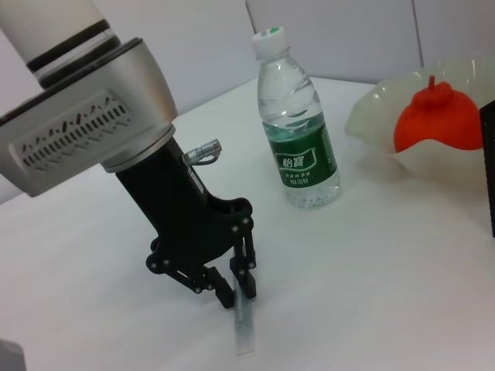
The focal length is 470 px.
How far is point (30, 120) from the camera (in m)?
0.256
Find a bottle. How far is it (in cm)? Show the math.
Position in the image: (298, 131)
Edge pixels: (267, 29), (318, 206)
Apparent span = sqrt((318 - 267)^2 + (206 - 29)^2) = 184 px
Physical span: about 17.8 cm
Distance = focal length * physical span / apparent span = 470 * 17.8 / 184 = 45.5 cm
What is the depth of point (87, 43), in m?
0.259
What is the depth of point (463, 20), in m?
0.554
